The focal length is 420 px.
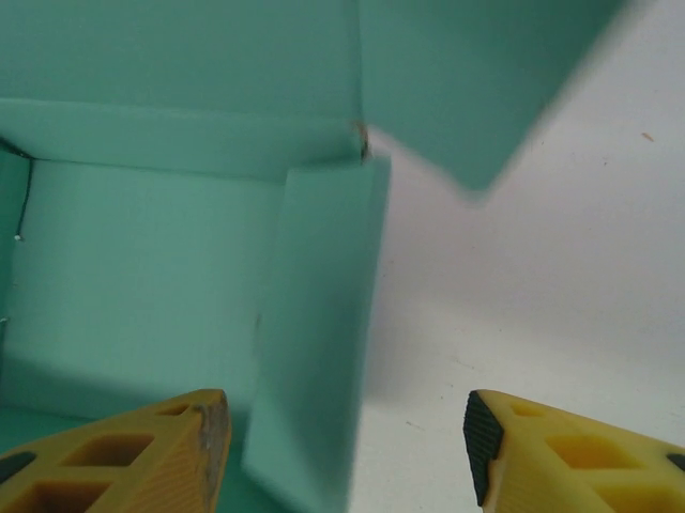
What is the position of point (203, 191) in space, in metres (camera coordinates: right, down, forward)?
(-0.063, -0.029, 0.186)

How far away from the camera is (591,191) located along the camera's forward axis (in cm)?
18.2

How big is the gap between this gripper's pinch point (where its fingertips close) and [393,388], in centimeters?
8.8

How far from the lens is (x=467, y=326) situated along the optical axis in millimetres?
178

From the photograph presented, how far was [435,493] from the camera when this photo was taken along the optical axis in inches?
6.70

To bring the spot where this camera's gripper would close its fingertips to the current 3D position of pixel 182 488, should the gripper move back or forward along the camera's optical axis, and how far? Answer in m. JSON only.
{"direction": "back", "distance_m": 0.022}

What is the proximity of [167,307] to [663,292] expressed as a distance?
211 mm

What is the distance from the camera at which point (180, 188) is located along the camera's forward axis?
0.616 feet

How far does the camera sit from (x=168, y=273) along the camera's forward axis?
18.2cm

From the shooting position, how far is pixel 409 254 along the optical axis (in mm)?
184

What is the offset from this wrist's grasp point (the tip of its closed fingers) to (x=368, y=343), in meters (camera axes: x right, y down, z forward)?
(0.009, 0.002, 0.087)

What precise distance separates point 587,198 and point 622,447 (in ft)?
0.470

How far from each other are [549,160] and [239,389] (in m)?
0.167

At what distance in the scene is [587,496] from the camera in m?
0.054

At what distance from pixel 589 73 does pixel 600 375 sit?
135 mm

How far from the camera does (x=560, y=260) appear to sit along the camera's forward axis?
0.179 meters

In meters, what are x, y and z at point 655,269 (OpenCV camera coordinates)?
(0.132, 0.006, 0.176)

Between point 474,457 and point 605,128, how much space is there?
0.165 metres

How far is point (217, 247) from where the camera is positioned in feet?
0.595

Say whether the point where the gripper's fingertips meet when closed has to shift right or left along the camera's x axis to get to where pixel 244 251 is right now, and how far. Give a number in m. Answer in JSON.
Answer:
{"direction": "left", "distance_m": 0.044}

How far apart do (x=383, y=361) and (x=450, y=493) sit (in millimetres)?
59

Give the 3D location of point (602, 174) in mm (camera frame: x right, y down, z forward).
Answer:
(113, -36, 183)
